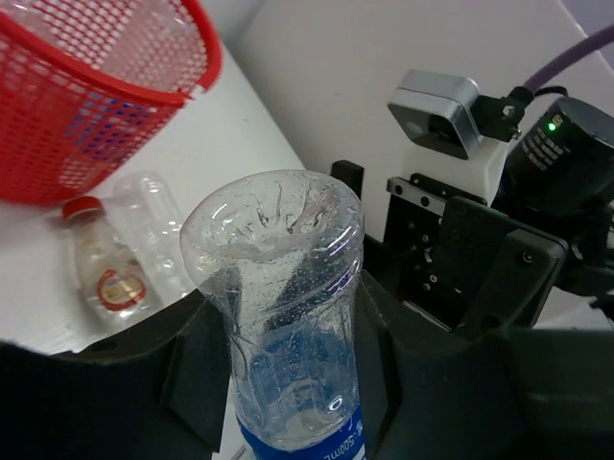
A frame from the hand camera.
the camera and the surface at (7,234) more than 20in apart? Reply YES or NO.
NO
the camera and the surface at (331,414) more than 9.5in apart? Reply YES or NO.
NO
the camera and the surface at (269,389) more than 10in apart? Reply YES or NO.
NO
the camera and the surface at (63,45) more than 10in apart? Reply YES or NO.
YES
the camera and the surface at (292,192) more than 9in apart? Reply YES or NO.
NO
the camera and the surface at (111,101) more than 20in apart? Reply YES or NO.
NO
